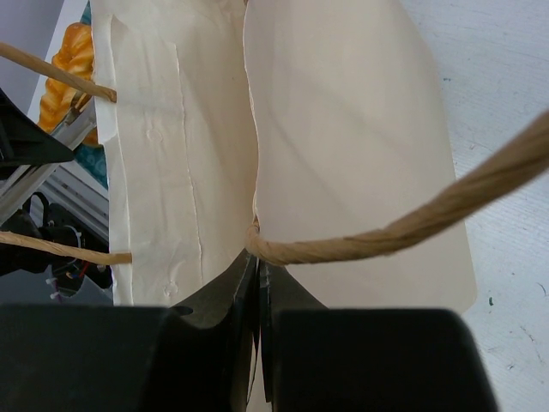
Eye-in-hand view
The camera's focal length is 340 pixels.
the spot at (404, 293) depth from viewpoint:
33.6 centimeters
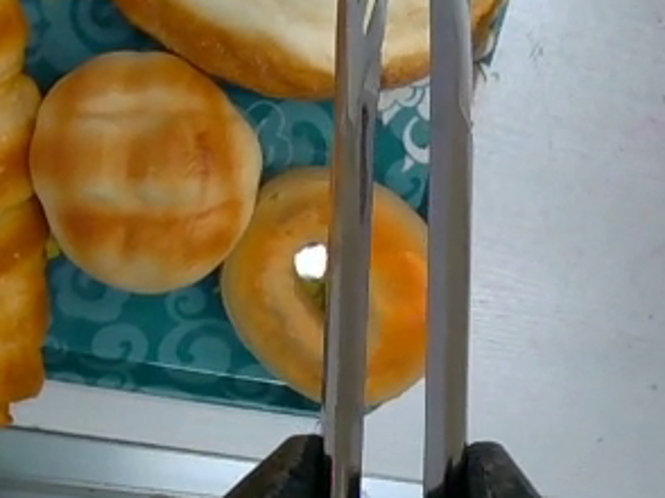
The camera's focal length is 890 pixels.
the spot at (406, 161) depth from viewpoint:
37.6 centimeters
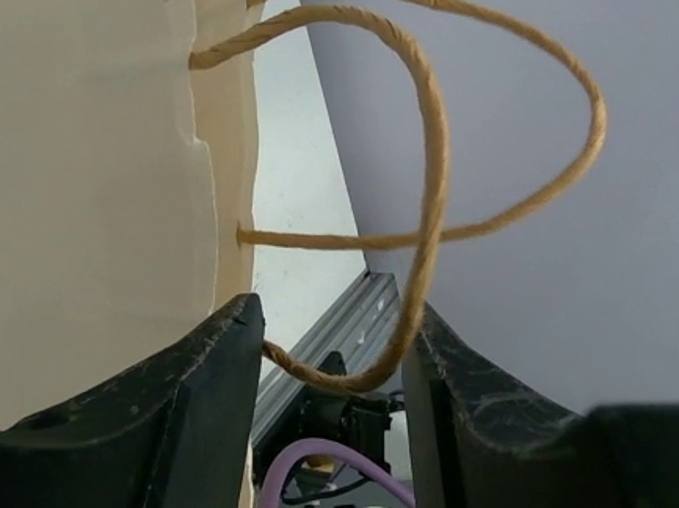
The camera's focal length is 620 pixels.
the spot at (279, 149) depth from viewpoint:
71.6 centimeters
